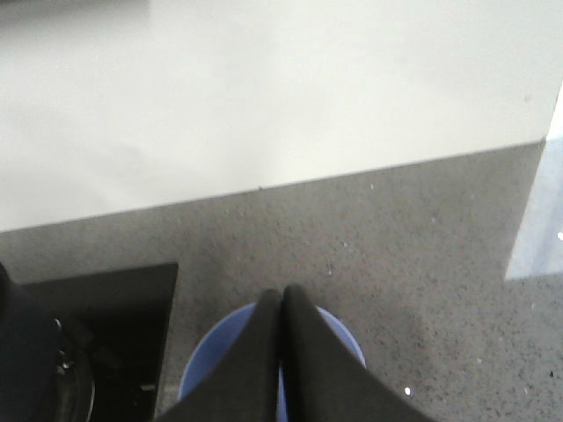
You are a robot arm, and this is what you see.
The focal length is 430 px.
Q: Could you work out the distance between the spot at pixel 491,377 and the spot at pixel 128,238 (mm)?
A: 443 millimetres
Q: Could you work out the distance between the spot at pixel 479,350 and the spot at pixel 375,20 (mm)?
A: 322 millimetres
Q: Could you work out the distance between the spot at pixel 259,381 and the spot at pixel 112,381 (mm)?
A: 428 millimetres
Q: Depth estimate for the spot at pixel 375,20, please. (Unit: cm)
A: 42.0 centimetres
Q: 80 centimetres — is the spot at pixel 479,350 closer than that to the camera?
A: yes
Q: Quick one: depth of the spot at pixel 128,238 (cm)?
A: 57.1 centimetres
